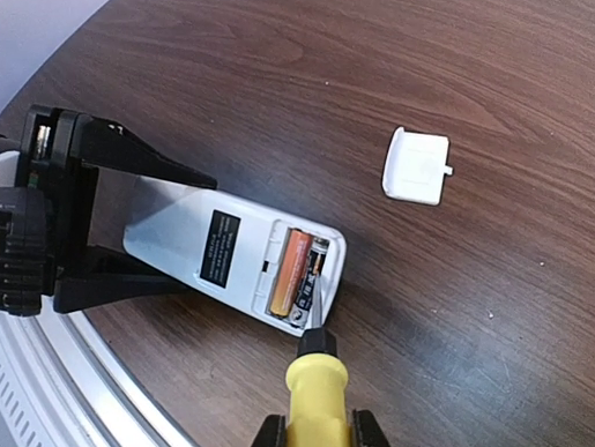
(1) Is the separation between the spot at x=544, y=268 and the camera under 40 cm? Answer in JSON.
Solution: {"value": true}
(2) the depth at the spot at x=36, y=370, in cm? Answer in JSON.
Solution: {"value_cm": 24.7}
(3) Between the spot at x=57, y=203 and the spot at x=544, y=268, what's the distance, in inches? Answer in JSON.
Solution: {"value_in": 10.0}
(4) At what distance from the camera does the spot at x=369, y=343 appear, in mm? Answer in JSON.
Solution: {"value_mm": 198}
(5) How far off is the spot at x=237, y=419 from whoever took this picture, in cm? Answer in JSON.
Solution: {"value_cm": 19.8}
